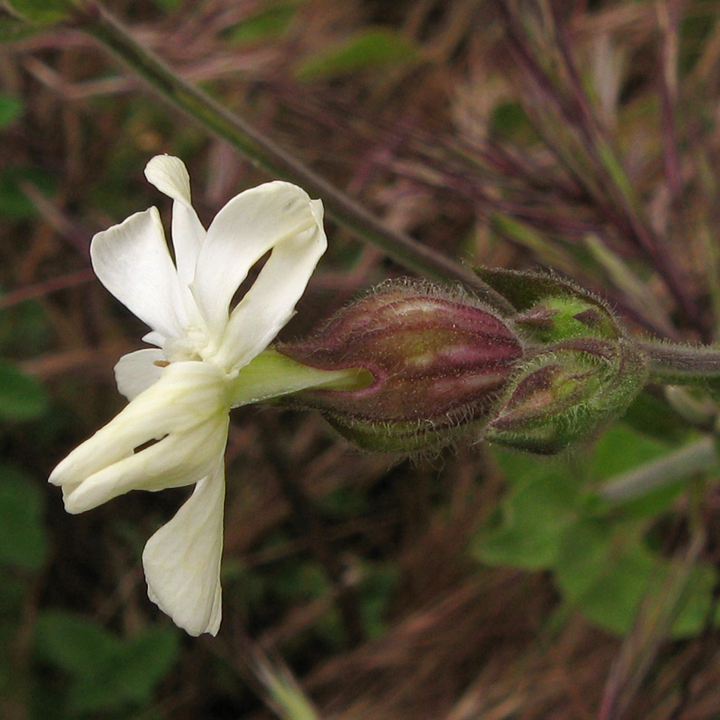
The lobed petal at [248, 246] lies at a distance from the white petal at [144, 422] of about 1.7 centimeters.
Pixel [198, 276] lies at a distance from pixel [274, 378] of about 1.1 centimeters.
Pixel [219, 322] lies at a distance from pixel [212, 256] of about 0.5 centimeters.
The white petal at [144, 422] has a depth from the camera of 11.1 centimeters.
The scene depth at the lobed petal at [248, 246] is 11.8 centimeters.
